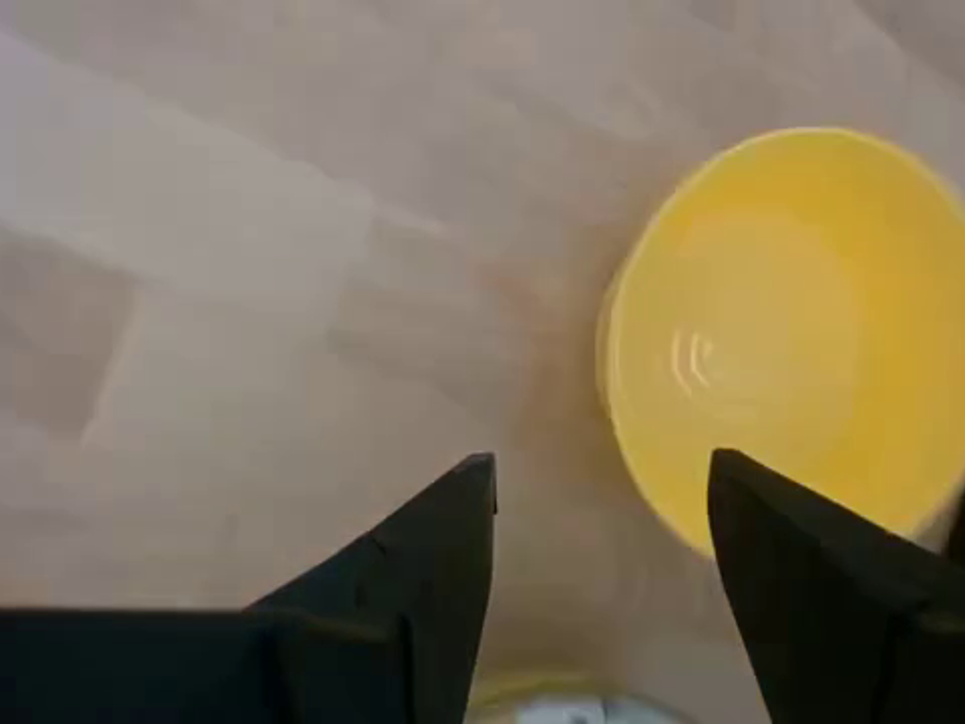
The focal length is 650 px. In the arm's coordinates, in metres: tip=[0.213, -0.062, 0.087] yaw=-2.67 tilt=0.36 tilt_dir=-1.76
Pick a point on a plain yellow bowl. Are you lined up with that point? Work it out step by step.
Plain yellow bowl: at (801, 330)
Going straight down, the gripper lands at: (492, 397)
Offset right in the picture ≈ 0.116 m
Offset up in the picture ≈ 0.022 m
Picture right, in the arm's axes = (cos(yaw), sin(yaw)) = (cos(-2.67), sin(-2.67)) = (-0.891, -0.454)
Picture up, in the arm's axes = (-sin(yaw), cos(yaw)) = (0.454, -0.891)
Move = offset right * picture right + offset up * picture up = 0.116 * (-0.891, -0.454) + 0.022 * (0.454, -0.891) = (-0.093, -0.072) m
New position = tip + move = (0.213, -0.062) + (-0.093, -0.072) = (0.120, -0.134) m
Distance to move = sqrt((-0.093)^2 + (-0.072)^2) = 0.118 m
Lined up (within 0.02 m)? 0.118 >= 0.02, so no
